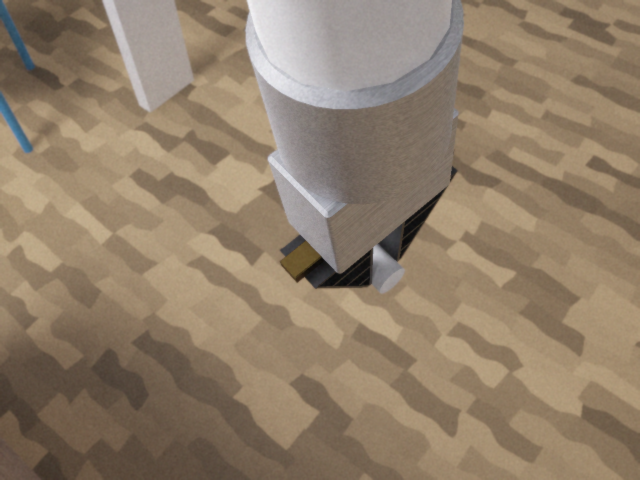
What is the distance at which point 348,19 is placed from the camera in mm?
148

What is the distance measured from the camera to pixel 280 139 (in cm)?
20.6

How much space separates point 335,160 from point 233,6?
7.326 feet

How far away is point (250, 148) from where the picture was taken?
1.863 meters

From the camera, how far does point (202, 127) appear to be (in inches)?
75.59

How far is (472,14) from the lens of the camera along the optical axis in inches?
86.03

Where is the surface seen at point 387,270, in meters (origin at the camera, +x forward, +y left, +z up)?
(0.324, -0.034, -0.015)

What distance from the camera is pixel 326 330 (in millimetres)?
1516

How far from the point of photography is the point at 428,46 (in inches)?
6.56

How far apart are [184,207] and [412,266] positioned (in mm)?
629

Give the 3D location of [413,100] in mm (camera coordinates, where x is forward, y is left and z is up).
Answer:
(174, -25, 37)

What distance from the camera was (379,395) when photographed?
1.419 m

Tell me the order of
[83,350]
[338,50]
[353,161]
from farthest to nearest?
1. [83,350]
2. [353,161]
3. [338,50]

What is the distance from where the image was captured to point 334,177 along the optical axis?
0.669ft

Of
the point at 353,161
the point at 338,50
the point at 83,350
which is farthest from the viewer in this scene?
the point at 83,350

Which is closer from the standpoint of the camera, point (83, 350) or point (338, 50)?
point (338, 50)

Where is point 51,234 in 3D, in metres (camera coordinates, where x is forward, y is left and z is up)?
(1.709, 0.708, 0.014)

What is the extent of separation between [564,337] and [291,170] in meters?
1.407

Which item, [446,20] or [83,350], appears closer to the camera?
[446,20]

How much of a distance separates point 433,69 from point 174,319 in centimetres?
144.6

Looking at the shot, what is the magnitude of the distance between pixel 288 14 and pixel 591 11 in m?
2.330

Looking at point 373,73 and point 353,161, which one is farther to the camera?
point 353,161

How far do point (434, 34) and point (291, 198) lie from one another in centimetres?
9.5
